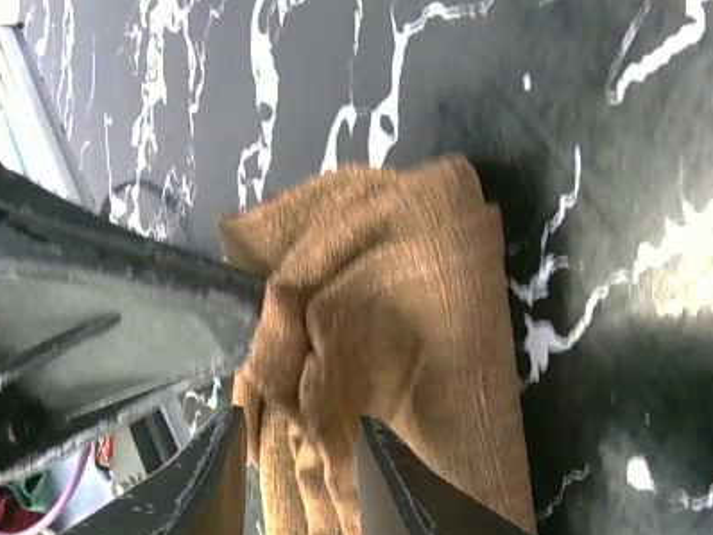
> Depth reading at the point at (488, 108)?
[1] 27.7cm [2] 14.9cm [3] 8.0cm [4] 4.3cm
2
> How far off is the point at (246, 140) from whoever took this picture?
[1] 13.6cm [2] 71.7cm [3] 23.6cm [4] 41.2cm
3
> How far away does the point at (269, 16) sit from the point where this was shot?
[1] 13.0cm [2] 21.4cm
2
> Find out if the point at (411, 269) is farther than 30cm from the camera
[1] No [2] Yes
1
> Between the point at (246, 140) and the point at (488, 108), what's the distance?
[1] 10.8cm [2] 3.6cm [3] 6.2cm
1
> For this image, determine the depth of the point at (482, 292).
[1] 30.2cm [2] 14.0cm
2
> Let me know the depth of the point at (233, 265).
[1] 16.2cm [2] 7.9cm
1
